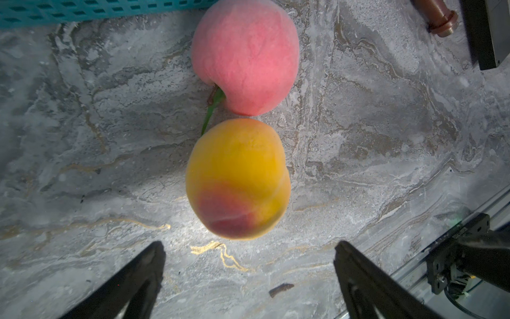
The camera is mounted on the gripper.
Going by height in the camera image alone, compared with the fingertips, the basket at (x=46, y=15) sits higher.
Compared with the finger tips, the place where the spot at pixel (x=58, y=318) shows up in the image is lower.
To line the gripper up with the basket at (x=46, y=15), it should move 0.122 meters to the left and 0.108 meters up.
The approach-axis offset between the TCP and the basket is 0.066 meters.
